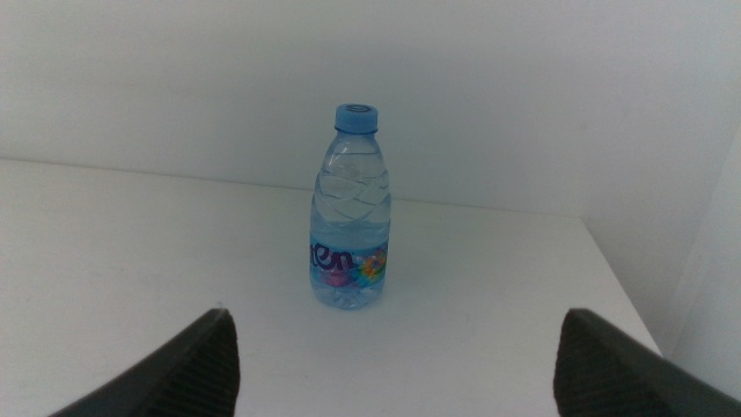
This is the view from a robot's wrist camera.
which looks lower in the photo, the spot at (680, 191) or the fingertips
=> the fingertips
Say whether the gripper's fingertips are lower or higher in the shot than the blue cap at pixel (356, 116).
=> lower
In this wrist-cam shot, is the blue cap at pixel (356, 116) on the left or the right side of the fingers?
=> left
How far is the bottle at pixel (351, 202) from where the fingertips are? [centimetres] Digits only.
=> 28.2
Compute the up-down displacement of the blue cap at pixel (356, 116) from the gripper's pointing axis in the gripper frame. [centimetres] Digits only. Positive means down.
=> -0.2
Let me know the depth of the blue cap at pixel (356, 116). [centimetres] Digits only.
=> 37.9
